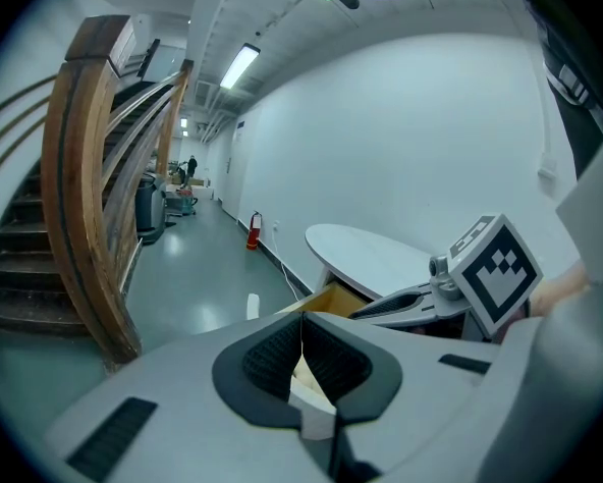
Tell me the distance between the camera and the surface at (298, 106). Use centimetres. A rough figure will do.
133 centimetres
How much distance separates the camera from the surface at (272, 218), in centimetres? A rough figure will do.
174 centimetres
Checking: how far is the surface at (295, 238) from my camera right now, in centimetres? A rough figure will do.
143 centimetres
